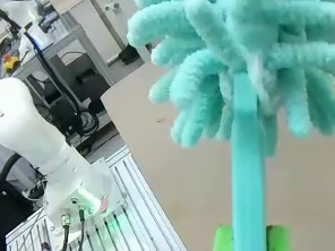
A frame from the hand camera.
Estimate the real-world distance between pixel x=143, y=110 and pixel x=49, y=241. 453 millimetres
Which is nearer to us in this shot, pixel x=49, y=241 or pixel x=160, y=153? Pixel x=160, y=153
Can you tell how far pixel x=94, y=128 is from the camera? 2758 millimetres
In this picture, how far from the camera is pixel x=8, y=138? 867 millimetres
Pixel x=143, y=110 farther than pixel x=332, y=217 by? 478 millimetres
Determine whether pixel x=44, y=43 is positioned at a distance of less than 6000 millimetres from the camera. Yes
